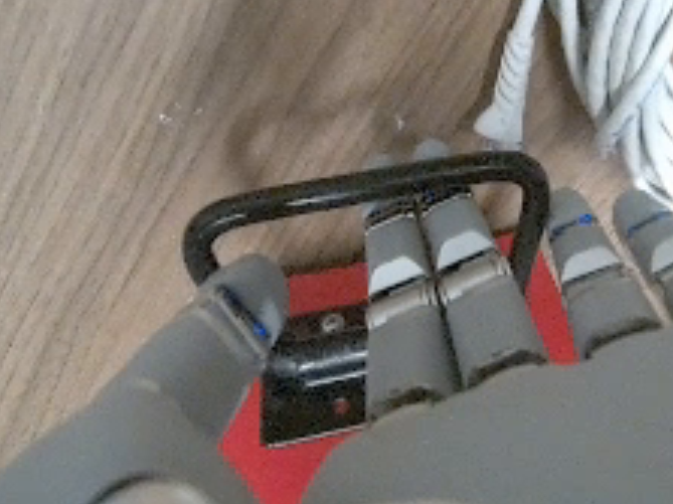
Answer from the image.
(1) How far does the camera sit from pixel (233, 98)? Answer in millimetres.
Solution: 207 mm
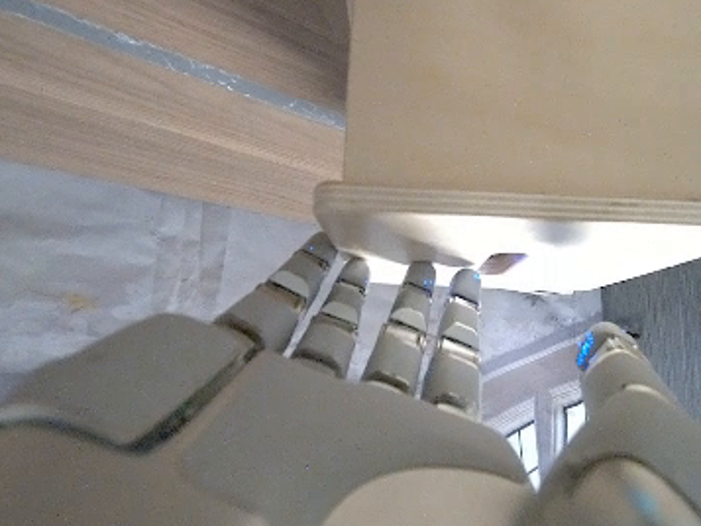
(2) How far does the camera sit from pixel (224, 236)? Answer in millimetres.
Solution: 526 mm
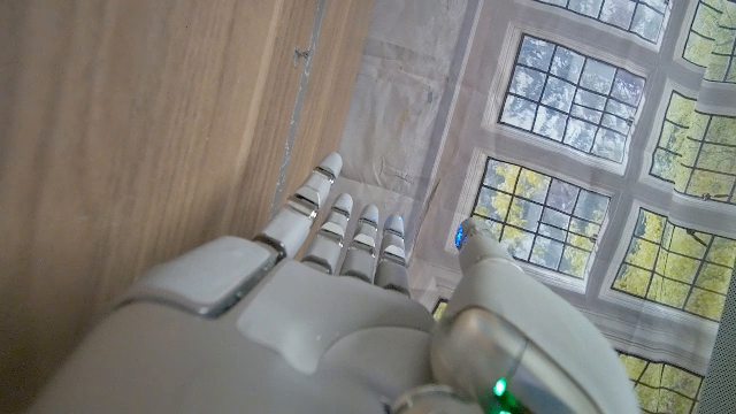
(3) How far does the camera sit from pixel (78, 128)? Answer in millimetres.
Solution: 82 mm
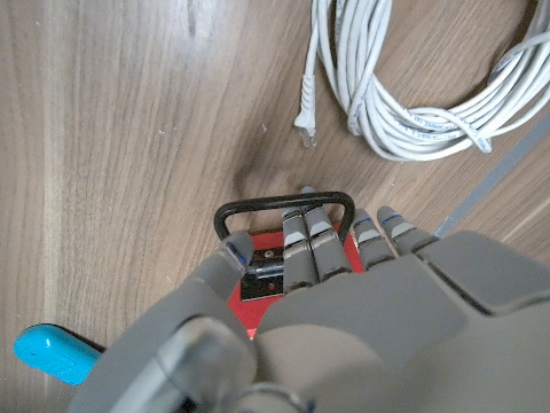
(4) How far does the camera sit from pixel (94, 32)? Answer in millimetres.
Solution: 161 mm
